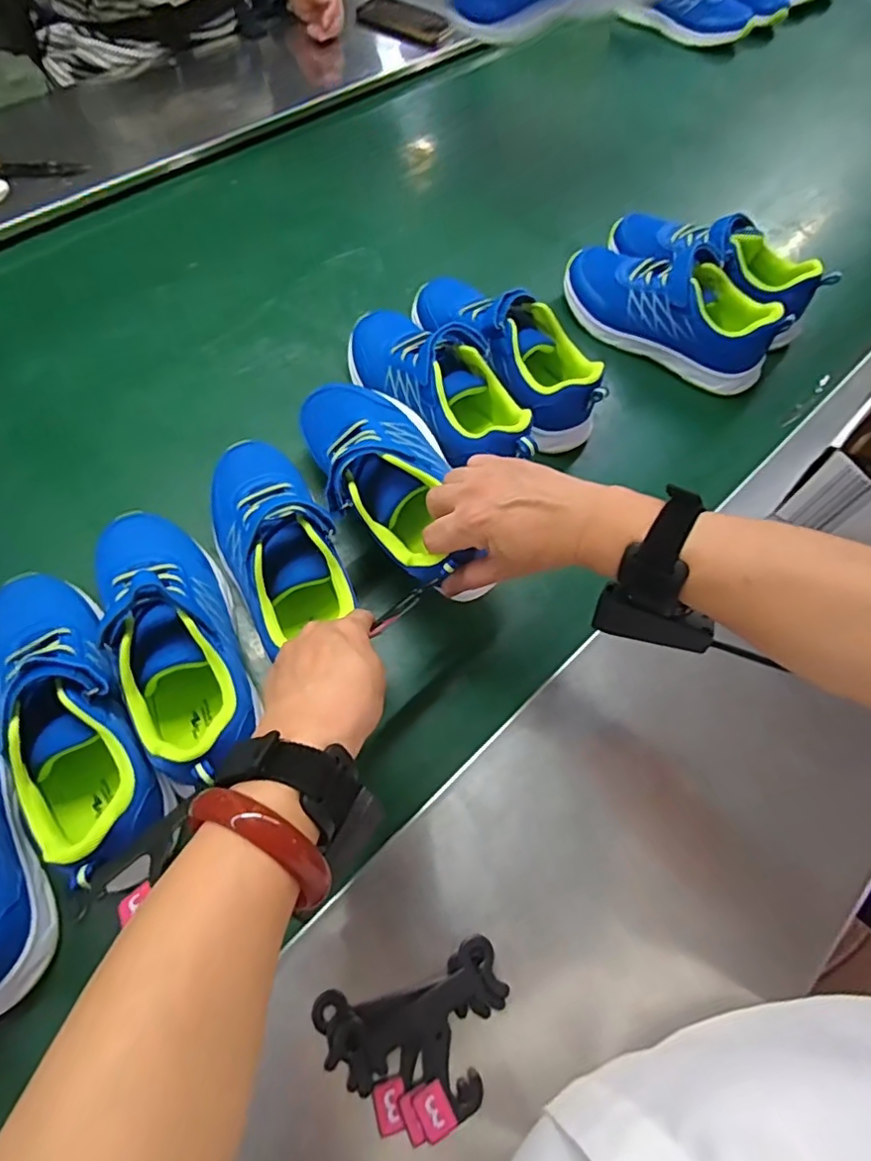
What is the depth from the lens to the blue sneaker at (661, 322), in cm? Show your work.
Edge pixels: (569, 260), (767, 356)
Physical size across the line of sight ≈ 23.9 cm
Size in the image = √((767 - 569)² + (356 - 260)²) = 220 px
Focal length ≈ 590 px
Distance = focal length · physical size / size in the image = 590 · 23.9 / 220 = 64.1 cm
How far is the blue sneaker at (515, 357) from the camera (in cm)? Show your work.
Edge pixels: (432, 279), (587, 440)
Physical size across the line of sight ≈ 22.3 cm
Size in the image = √((587 - 432)² + (440 - 279)²) = 223 px
Distance = focal length · physical size / size in the image = 590 · 22.3 / 223 = 59.0 cm
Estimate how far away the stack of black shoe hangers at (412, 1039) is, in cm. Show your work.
Edge pixels: (324, 1065), (508, 996)
Physical size across the line of sight ≈ 11.6 cm
Size in the image = √((508 - 324)² + (1065 - 996)²) = 197 px
Distance = focal length · physical size / size in the image = 590 · 11.6 / 197 = 34.7 cm
